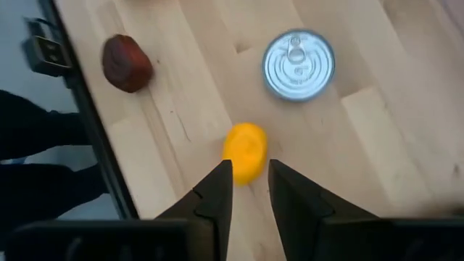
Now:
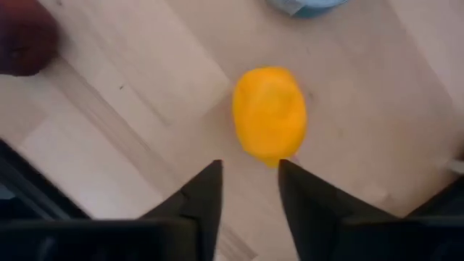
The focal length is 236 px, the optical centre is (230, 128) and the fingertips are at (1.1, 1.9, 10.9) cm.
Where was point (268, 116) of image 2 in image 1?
[241, 150]
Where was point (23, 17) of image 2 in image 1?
[139, 66]
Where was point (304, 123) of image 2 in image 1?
[260, 160]
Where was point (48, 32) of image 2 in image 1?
[147, 73]
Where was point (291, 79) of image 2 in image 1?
[259, 133]
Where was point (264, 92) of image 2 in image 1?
[240, 136]
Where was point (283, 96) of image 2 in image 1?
[251, 141]
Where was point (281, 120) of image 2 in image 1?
[246, 154]
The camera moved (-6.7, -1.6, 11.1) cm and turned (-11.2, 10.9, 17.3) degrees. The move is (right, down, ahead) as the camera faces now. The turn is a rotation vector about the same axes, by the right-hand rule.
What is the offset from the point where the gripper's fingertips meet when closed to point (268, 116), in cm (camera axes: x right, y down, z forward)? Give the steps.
Match in image 1: (241, 150)
Lens distortion: small
Corrected for the turn = (241, 150) rotated by (11.2, -10.9, -17.3) degrees = (196, 107)
Parallax in x = 196 - 268 = -72 px
Pixels from centre = 196 - 230 = -34 px
Depth = (focal length · move right - pixels from centre · move ahead) / parallax = (236 · (-6.7) - (-34) · 11.1) / (-72) = (-1581.2 - (-377.4)) / (-72) = -1203.8 / (-72) = 16.7 cm
Right of the camera = (x - centre x) · depth / focal length = (268 - 230) · 16.7 / 236 = 2.7 cm
Down from the camera = (y - centre y) · depth / focal length = (116 - 128) · 16.7 / 236 = -0.8 cm
Offset = (right, down, depth) - fingertips = (2.7, -0.8, 16.7) - (1.1, 1.9, 10.9) = (1.6, -2.7, 5.8) cm
Between the fingers? no
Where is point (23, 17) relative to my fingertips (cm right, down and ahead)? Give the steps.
Match in image 1: (139, 66)
Lens distortion: small
Corrected for the turn = (139, 66) rotated by (11.2, -10.9, -17.3) degrees = (49, 48)
Parallax in y = 48 - 17 = 31 px
Pixels from centre = 48 - 128 = -80 px
Depth = (focal length · move down - pixels from centre · move ahead) / parallax = (236 · (-1.6) - (-80) · 11.1) / 31 = (-377.6 - (-888)) / 31 = 510.4 / 31 = 16.5 cm
Right of the camera = (x - centre x) · depth / focal length = (23 - 230) · 16.5 / 236 = -14.5 cm
Down from the camera = (y - centre y) · depth / focal length = (17 - 128) · 16.5 / 236 = -7.8 cm
Offset = (right, down, depth) - fingertips = (-14.5, -7.8, 16.5) - (1.1, 1.9, 10.9) = (-15.6, -9.7, 5.6) cm
Between the fingers? no
